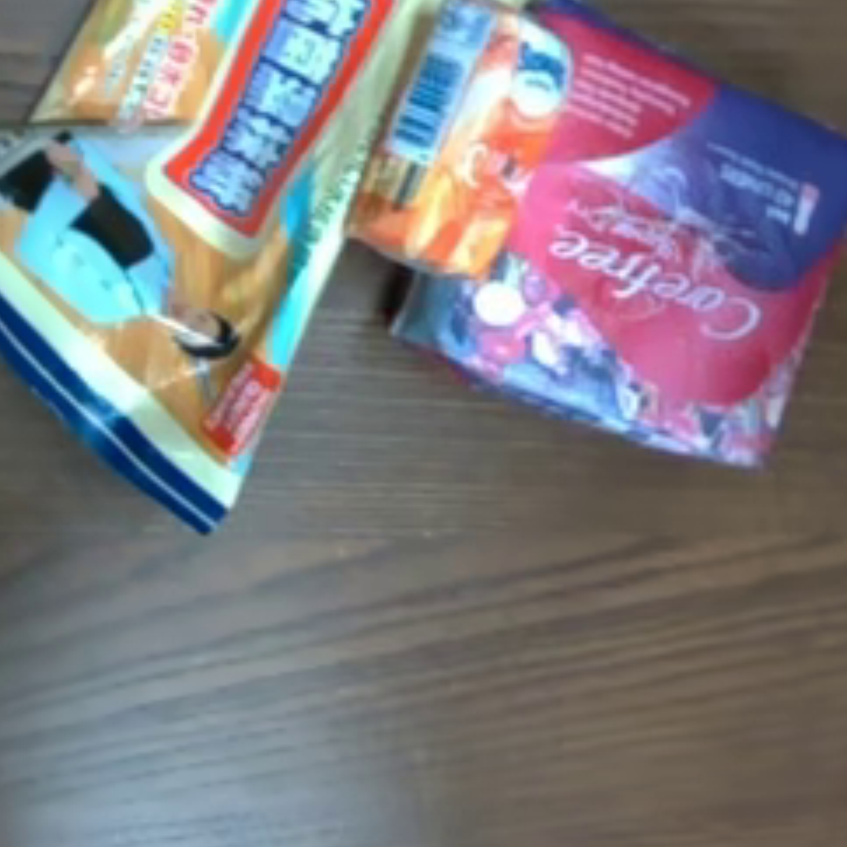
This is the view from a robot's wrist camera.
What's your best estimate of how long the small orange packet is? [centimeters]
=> 7.4 cm
